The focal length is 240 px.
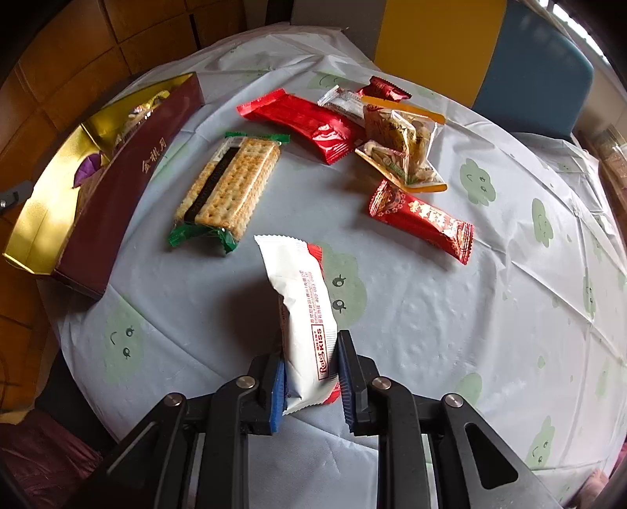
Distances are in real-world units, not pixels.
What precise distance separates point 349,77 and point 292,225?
10.00 inches

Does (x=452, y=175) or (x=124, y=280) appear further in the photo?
(x=452, y=175)

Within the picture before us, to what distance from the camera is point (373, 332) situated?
136mm

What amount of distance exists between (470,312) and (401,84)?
12.61 inches

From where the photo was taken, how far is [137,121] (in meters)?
0.167

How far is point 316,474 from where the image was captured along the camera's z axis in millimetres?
102

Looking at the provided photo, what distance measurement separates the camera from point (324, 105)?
7.32 inches

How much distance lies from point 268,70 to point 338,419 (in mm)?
413

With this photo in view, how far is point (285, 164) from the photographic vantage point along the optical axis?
0.181 metres

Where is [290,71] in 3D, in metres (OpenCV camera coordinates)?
(-0.030, -0.286, 0.250)

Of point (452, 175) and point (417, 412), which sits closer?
point (417, 412)

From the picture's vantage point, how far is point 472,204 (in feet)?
0.570

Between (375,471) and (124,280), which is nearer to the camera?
(375,471)

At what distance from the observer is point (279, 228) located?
159mm

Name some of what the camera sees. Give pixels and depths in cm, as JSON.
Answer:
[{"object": "cracker pack", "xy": [229, 184], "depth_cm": 15.0}, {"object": "long red packet", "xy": [310, 123], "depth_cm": 18.2}, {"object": "red patterned packet", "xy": [421, 219], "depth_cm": 14.8}]

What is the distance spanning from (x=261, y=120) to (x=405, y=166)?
136 mm

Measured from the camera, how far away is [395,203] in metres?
0.153

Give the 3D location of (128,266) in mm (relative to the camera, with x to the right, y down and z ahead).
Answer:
(-142, -5, 147)
